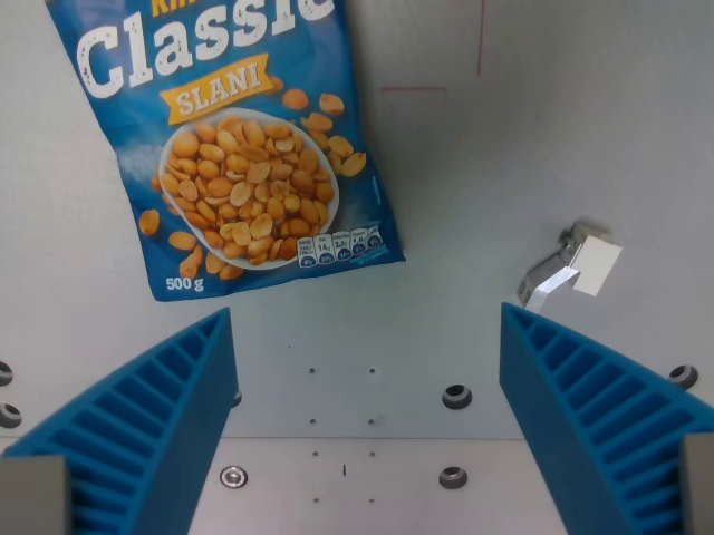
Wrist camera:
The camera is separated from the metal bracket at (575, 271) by 293 millimetres.
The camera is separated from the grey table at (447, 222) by 298 millimetres.
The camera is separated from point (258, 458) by 352 millimetres.
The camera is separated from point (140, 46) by 255 millimetres.
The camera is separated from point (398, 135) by 281 millimetres.
